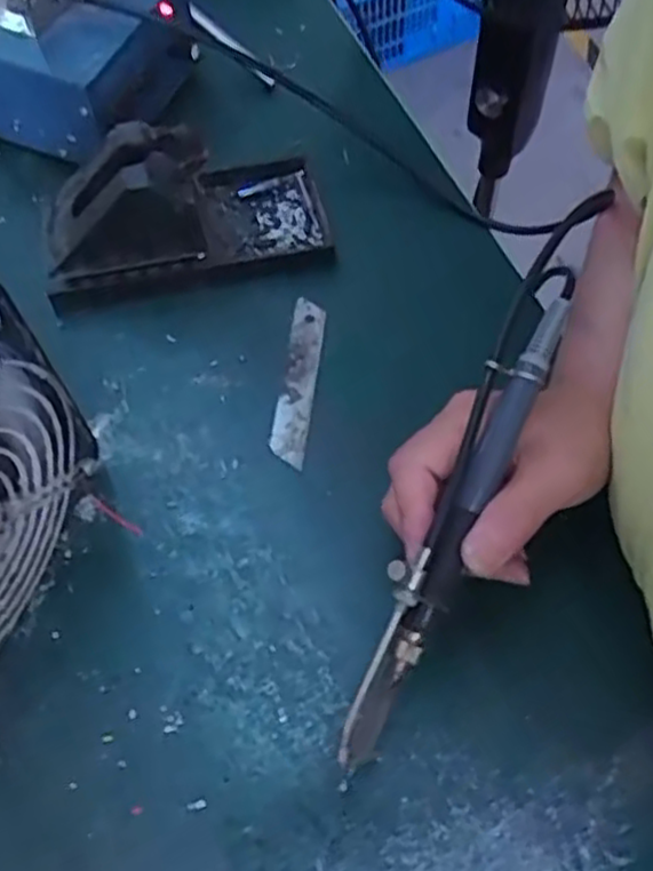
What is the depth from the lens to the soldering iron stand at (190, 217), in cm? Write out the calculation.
Edge pixels: (47, 237), (314, 181)
True span across the line of sight ≈ 14.9 cm
Apparent span = √((314 − 47)² + (237 − 181)²) = 273 px
Focal length ≈ 800 px
Depth = focal length × true span / apparent span = 800 × 14.9 / 273 = 43.7 cm
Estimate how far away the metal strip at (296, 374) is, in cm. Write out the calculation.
Edge pixels: (312, 301), (284, 462)
True span across the line of sight ≈ 8.6 cm
Apparent span = √((312 − 284)² + (462 − 301)²) = 163 px
Depth = focal length × true span / apparent span = 800 × 8.6 / 163 = 42.2 cm
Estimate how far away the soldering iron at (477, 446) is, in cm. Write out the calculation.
Edge pixels: (601, 190), (338, 761)
True span across the line of sight ≈ 25.3 cm
Apparent span = √((601 − 338)² + (761 − 190)²) = 629 px
Depth = focal length × true span / apparent span = 800 × 25.3 / 629 = 32.2 cm
